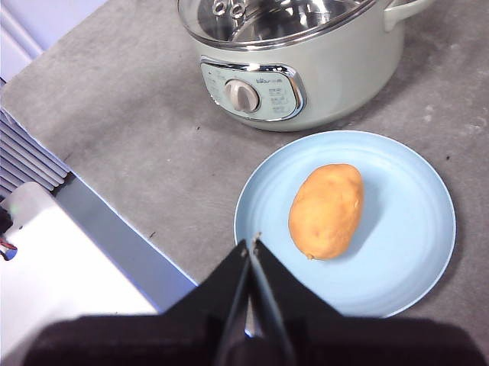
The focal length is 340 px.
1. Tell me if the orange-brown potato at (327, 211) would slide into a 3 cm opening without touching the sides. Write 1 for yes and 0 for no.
0
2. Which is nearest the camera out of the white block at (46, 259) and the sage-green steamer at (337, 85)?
sage-green steamer
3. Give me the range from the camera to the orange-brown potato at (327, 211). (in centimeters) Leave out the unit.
29.3
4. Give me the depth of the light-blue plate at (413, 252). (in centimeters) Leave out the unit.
30.9
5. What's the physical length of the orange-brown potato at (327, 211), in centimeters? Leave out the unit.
9.3
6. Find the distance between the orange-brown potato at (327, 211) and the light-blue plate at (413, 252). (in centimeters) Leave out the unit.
9.0
